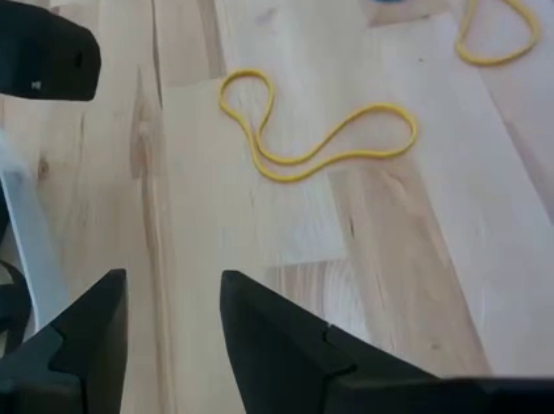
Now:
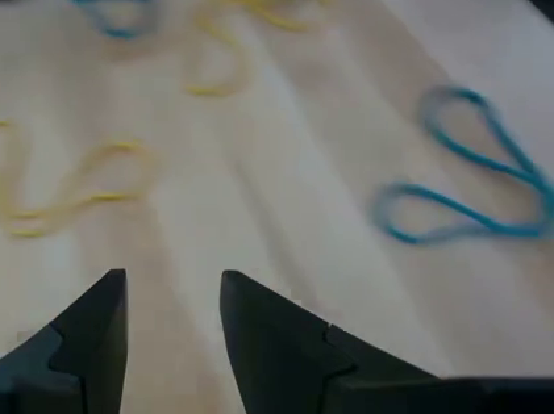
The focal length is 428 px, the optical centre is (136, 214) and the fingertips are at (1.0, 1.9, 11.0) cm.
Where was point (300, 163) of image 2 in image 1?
out of view
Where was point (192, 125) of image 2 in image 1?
[462, 96]
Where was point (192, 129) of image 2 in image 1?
[465, 99]
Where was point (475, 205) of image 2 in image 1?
out of view
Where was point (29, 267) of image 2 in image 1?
[282, 209]
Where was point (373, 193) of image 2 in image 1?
out of view
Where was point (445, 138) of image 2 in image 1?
out of view
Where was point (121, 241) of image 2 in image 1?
[381, 197]
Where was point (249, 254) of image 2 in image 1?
[528, 227]
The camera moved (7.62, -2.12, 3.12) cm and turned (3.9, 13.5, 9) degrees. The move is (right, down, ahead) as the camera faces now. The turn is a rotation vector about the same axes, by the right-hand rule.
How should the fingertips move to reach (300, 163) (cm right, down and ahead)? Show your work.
In image 1: out of view, so can't triangulate
Depth by eye: about 21.3 cm
Right of the camera = (x - centre x) * depth / focal length = (300 - 136) * 21.3 / 428 = 8.2 cm
Down from the camera = (y - centre y) * depth / focal length = (163 - 214) * 21.3 / 428 = -2.5 cm
Offset = (right, down, depth) - fingertips = (8.2, -2.5, 21.3) - (1.0, 1.9, 11.0) = (7.2, -4.4, 10.3) cm
Would closing now pinch that exact spot? no
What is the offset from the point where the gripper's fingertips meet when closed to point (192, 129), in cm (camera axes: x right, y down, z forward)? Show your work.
In image 1: (465, 99)
Lens distortion: small
With the camera's turn undone = (465, 99) rotated by (-3.9, -13.5, -9) degrees = (308, 107)
Parallax in x = 308 - 192 = 116 px
Pixels from centre = 308 - 136 = 172 px
Depth = (focal length * move right - pixels from centre * move ahead) / parallax = (428 * 7.62 - 172 * 3.12) / 116 = (3261.36 - 536.64) / 116 = 2724.72 / 116 = 23.5 cm
Right of the camera = (x - centre x) * depth / focal length = (192 - 136) * 23.5 / 428 = 3.1 cm
Down from the camera = (y - centre y) * depth / focal length = (129 - 214) * 23.5 / 428 = -4.7 cm
Offset = (right, down, depth) - fingertips = (3.1, -4.7, 23.5) - (1.0, 1.9, 11.0) = (2.1, -6.6, 12.5) cm
Would closing now pinch that exact spot? no
